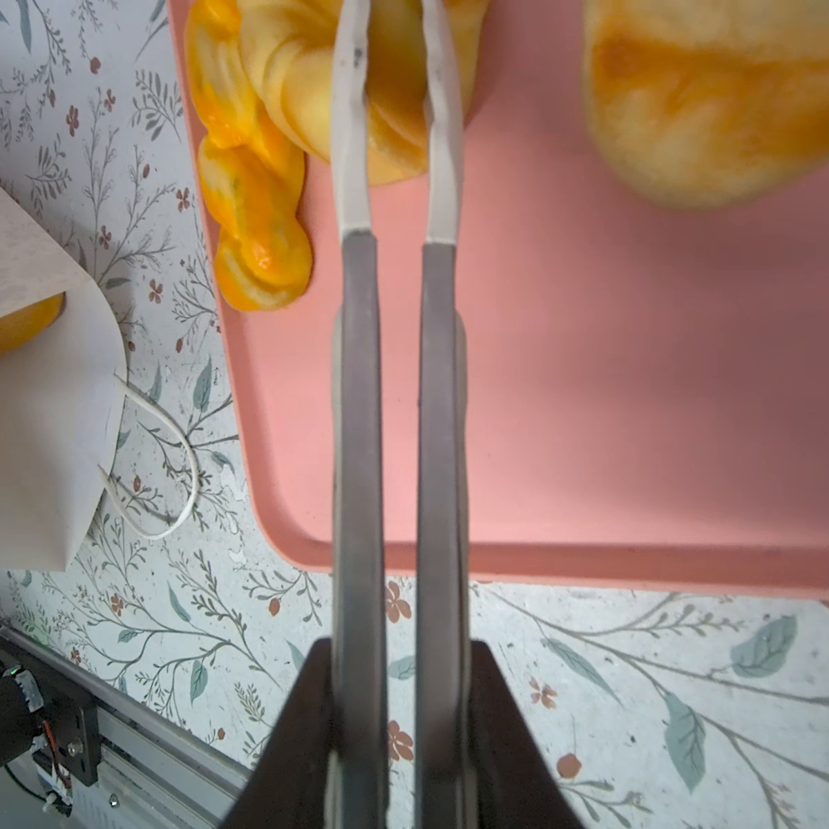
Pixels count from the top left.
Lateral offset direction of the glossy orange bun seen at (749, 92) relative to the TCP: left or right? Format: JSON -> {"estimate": "right"}
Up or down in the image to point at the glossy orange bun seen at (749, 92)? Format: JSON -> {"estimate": "up"}
